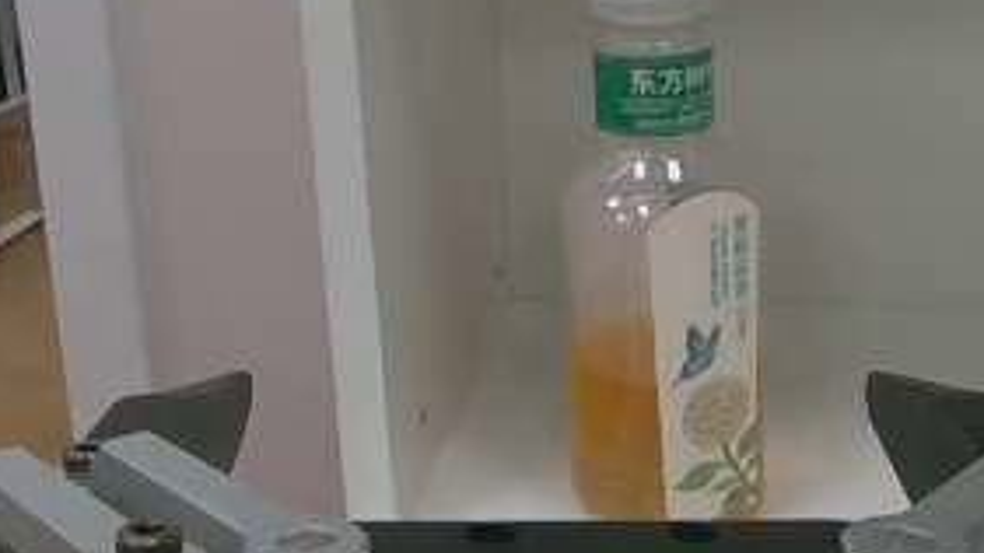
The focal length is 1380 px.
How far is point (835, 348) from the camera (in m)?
0.633
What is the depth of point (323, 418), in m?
0.769
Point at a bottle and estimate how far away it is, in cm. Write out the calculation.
Pixel: (663, 243)
Endpoints: (565, 238), (754, 234)
Span in the image = sqrt((754 - 565)**2 + (238 - 234)**2) = 189 px
Physical span ~ 6.4 cm
Distance from the camera = focal length * physical span / span in the image = 1380 * 6.4 / 189 = 46.7 cm
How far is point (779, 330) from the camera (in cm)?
65.3
